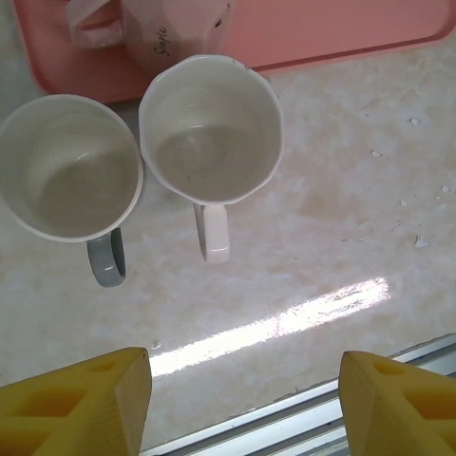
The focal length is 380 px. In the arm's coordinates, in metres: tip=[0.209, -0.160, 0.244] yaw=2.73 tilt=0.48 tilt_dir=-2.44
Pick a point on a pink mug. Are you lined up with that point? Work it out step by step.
Pink mug: pixel (163, 29)
Where the gripper would land: (185, 263)
Error right in the image ~ -0.018 m
Error up in the image ~ 0.153 m
Image right, in the arm's axes = (cos(yaw), sin(yaw)) = (cos(2.73), sin(2.73)) = (-0.916, 0.400)
Image up, in the arm's axes = (-sin(yaw), cos(yaw)) = (-0.400, -0.916)
Move = error right * image right + error up * image up = -0.018 * (-0.916, 0.400) + 0.153 * (-0.400, -0.916) = (-0.045, -0.147) m
New position = tip + move = (0.209, -0.160) + (-0.045, -0.147) = (0.164, -0.307) m
Distance to move = sqrt((-0.045)**2 + (-0.147)**2) = 0.154 m
Lined up (within 0.02 m)? 0.154 >= 0.02, so no
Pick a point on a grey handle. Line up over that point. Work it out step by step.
Grey handle: pixel (104, 261)
Where the gripper would land: (185, 263)
Error right in the image ~ -0.054 m
Error up in the image ~ 0.012 m
Image right, in the arm's axes = (cos(yaw), sin(yaw)) = (cos(2.73), sin(2.73)) = (-0.916, 0.400)
Image up, in the arm's axes = (-sin(yaw), cos(yaw)) = (-0.400, -0.916)
Move = error right * image right + error up * image up = -0.054 * (-0.916, 0.400) + 0.012 * (-0.400, -0.916) = (0.045, -0.033) m
New position = tip + move = (0.209, -0.160) + (0.045, -0.033) = (0.254, -0.193) m
Distance to move = sqrt(0.045**2 + (-0.033)**2) = 0.056 m
Lined up to begin with (within 0.02 m)? 0.056 >= 0.02, so no
